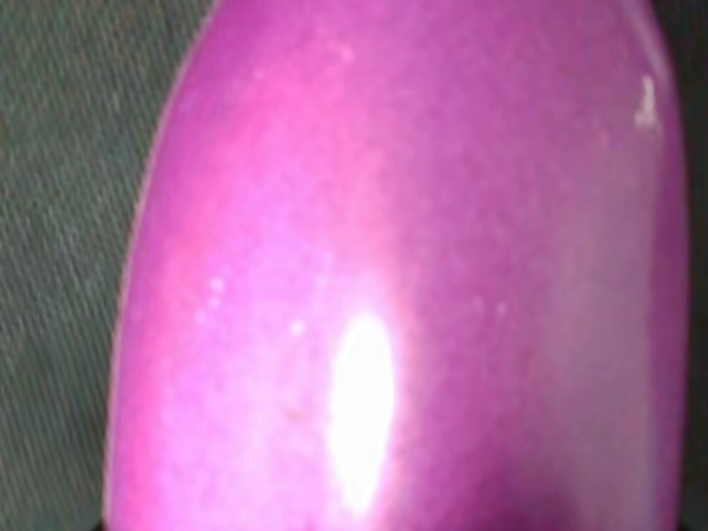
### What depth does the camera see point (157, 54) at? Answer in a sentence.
The estimated depth of point (157, 54) from the camera is 6.6 inches.

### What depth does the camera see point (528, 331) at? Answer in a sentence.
The estimated depth of point (528, 331) from the camera is 2.8 inches.

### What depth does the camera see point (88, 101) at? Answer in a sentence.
The estimated depth of point (88, 101) from the camera is 6.7 inches.

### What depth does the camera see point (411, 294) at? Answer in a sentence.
The estimated depth of point (411, 294) from the camera is 2.8 inches.

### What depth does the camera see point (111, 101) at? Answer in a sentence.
The estimated depth of point (111, 101) from the camera is 6.8 inches.

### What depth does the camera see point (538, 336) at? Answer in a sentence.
The estimated depth of point (538, 336) from the camera is 2.8 inches.

